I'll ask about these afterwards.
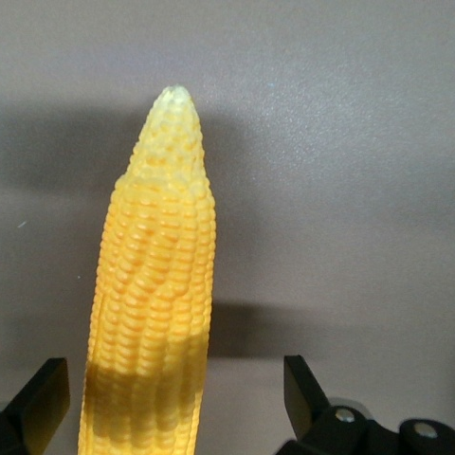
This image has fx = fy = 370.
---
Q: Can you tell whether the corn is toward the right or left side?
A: left
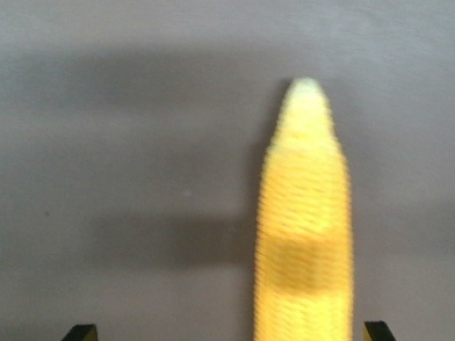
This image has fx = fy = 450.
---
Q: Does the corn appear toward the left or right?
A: right
